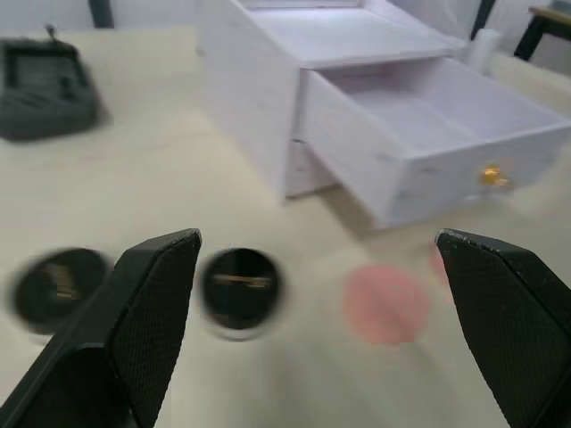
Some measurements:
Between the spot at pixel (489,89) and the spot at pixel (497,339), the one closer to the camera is the spot at pixel (497,339).
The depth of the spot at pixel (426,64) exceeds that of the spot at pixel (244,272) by 8 centimeters.
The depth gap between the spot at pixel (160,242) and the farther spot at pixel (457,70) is 19 centimeters.
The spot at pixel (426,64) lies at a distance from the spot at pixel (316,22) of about 10 centimeters.
